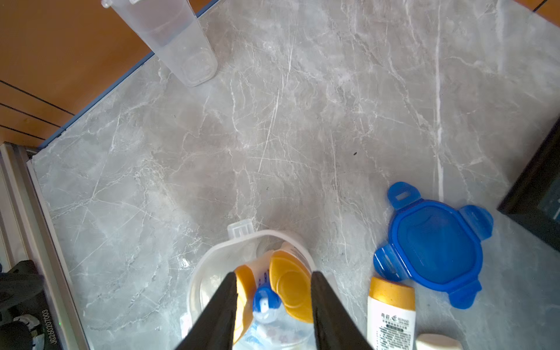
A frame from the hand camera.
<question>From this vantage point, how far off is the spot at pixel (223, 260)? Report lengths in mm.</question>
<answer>246 mm</answer>
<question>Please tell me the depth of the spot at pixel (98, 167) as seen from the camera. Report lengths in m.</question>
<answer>0.307 m</answer>
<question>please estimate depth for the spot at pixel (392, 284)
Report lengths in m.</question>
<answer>0.195 m</answer>
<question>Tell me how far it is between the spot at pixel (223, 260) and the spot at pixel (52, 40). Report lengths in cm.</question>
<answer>40.2 cm</answer>
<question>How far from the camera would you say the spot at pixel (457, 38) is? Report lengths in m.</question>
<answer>0.265 m</answer>
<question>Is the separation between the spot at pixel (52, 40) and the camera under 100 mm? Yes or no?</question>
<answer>No</answer>
